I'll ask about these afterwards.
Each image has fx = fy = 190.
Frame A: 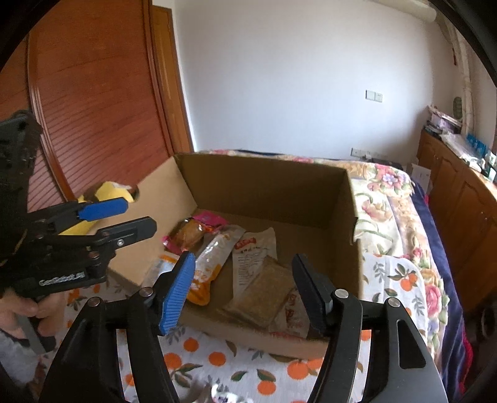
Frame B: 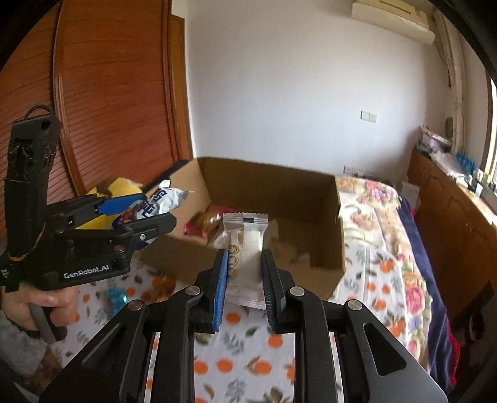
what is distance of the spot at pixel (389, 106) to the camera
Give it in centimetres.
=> 124.6
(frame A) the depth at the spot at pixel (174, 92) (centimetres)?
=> 162.6
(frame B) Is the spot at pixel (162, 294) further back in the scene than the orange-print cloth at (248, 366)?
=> yes
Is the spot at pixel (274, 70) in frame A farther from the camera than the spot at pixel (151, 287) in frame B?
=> yes
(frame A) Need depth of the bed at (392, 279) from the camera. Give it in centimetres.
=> 21.4
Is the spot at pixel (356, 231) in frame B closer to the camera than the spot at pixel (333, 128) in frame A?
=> yes
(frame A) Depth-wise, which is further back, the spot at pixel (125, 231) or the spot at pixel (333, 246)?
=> spot at pixel (333, 246)
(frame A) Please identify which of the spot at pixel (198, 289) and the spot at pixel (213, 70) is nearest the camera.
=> spot at pixel (198, 289)
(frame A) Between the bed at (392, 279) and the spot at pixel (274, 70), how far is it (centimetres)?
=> 179.1
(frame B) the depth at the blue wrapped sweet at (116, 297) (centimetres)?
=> 23.4
